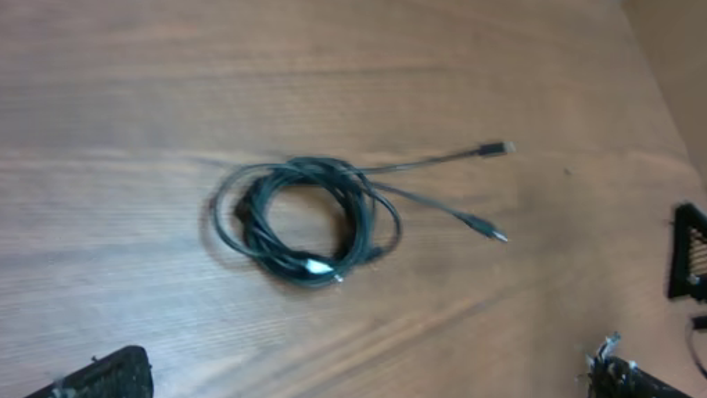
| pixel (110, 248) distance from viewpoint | 31.6 centimetres. |
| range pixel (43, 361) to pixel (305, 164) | 22.5 centimetres. |
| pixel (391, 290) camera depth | 41.0 centimetres. |
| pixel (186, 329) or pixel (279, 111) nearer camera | Pixel (186, 329). |
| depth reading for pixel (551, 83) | 67.8 centimetres. |
